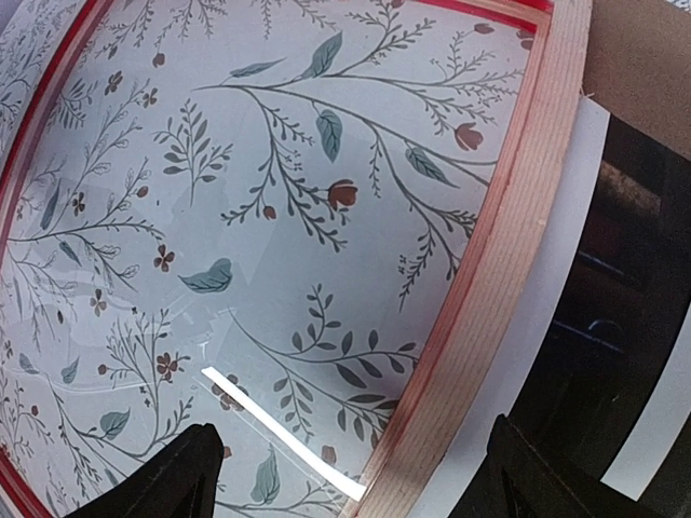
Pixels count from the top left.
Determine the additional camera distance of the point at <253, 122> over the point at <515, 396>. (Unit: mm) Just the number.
42
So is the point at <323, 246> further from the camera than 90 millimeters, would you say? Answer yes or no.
yes
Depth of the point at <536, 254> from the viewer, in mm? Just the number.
102
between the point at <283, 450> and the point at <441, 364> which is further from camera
point at <283, 450>
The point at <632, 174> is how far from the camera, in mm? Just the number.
107
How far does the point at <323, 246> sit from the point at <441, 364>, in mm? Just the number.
61
